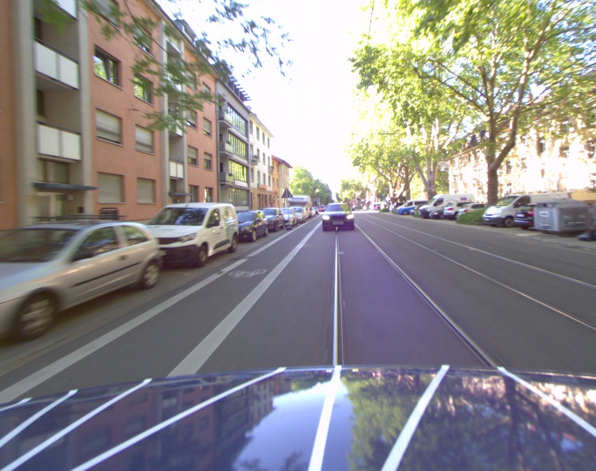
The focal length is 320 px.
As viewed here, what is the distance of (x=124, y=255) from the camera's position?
248 inches

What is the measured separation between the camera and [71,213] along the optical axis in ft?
46.4

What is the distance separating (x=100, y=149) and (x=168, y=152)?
17.7ft

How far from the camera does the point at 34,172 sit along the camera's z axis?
1208cm

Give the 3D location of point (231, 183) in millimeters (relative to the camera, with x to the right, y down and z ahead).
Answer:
(-6047, -5018, 30933)

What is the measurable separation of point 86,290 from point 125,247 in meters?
1.55

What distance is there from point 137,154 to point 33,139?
6136mm

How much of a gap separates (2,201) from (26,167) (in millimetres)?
1280

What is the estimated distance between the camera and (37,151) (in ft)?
40.0

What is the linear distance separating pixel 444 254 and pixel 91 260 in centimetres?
895

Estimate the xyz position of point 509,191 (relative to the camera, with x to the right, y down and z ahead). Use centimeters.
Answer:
(2798, -580, 3819)

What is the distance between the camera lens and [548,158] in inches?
1170

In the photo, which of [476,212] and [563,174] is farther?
[563,174]

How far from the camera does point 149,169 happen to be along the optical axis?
1910 cm

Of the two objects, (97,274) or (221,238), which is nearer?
(97,274)

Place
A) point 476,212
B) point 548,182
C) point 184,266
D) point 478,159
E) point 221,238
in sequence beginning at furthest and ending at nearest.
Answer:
point 478,159
point 548,182
point 476,212
point 221,238
point 184,266

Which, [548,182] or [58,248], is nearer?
[58,248]

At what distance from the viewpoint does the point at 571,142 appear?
86.8 feet

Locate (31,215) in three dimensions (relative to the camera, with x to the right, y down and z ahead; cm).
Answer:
(-891, -76, 1209)

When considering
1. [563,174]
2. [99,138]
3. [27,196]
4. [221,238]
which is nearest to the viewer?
[221,238]

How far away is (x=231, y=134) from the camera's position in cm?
3325

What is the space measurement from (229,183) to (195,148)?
6116mm

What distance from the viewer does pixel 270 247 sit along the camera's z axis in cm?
1389
